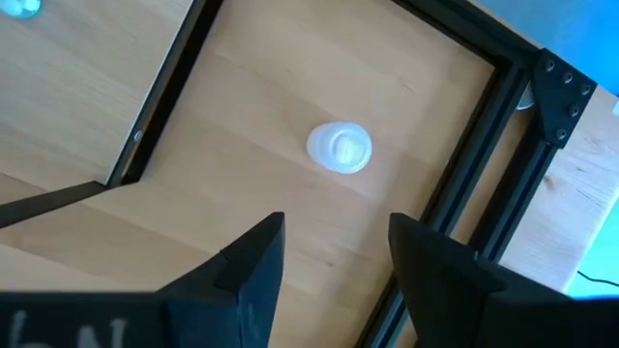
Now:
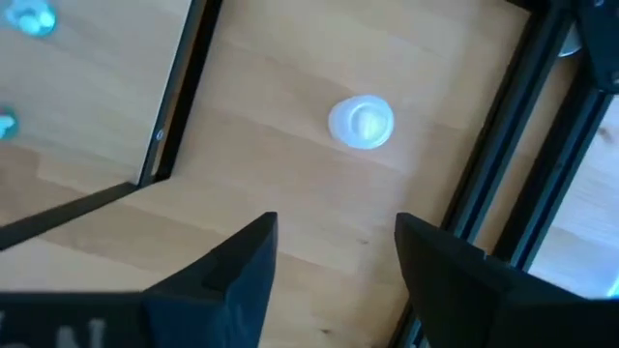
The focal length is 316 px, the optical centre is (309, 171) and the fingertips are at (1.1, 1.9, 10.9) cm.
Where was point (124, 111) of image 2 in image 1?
[102, 108]
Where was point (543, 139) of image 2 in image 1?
[498, 180]
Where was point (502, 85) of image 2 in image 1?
[467, 128]
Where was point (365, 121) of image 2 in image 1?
[345, 146]
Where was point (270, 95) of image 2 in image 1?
[252, 109]
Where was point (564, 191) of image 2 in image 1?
[514, 231]
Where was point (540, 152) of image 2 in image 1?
[495, 192]
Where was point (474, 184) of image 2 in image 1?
[436, 216]
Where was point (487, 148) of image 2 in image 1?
[450, 184]
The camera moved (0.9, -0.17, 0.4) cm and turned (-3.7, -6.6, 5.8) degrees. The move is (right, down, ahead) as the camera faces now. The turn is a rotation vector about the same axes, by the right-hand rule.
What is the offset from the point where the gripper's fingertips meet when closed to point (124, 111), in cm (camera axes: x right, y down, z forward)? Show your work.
In image 1: (102, 108)
Lens distortion: small
Corrected for the turn = (102, 108) rotated by (3.7, 6.6, -5.8) degrees = (143, 110)
Disparity in x = 143 − 124 = 19 px
Pixels from centre = 143 − 309 = -166 px
Depth = (focal length × move right − pixels from centre × move ahead) ÷ disparity = (316 × 0.9 − (-166) × 0.4) ÷ 19 = (284.4 − (-66.4)) ÷ 19 = 350.8 ÷ 19 = 18.5 cm
Right of the camera = (x − centre x) × depth ÷ focal length = (124 − 309) × 18.5 ÷ 316 = -10.8 cm
Down from the camera = (y − centre y) × depth ÷ focal length = (111 − 171) × 18.5 ÷ 316 = -3.5 cm
From the fingertips = (right, down, depth) − fingertips = (-10.8, -3.5, 18.5) − (1.1, 1.9, 10.9) = (-11.9, -5.4, 7.6) cm
Between the fingers? no
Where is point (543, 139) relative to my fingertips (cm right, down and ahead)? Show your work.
In image 1: (498, 180)
Lens distortion: small
Corrected for the turn = (498, 180) rotated by (3.7, 6.6, -5.8) degrees = (551, 137)
Disparity in x = 551 − 543 = 8 px, too small to triangulate
Depth ≈ 24.9 cm
Right of the camera ≈ 18.7 cm
Down from the camera ≈ -2.5 cm
From the fingertips = (right, down, depth) − fingertips = (18.7, -2.5, 24.9) − (1.1, 1.9, 10.9) = (17.6, -4.4, 14.0) cm
Between the fingers? no
